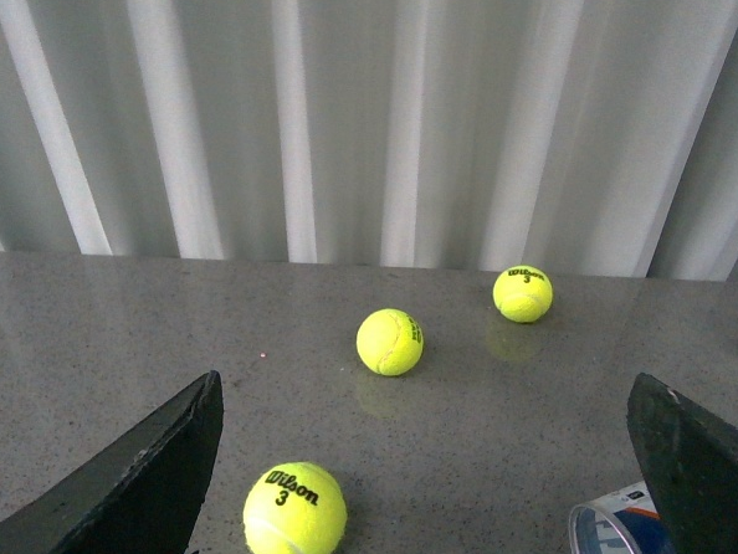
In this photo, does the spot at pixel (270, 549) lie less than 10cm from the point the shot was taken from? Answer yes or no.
No
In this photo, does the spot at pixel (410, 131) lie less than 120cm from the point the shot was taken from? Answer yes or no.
Yes
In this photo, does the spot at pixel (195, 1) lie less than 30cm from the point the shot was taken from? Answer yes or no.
No
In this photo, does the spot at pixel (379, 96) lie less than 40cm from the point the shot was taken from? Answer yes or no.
No
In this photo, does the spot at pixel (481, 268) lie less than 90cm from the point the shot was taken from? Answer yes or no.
Yes
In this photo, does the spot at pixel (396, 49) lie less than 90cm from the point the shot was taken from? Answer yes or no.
Yes
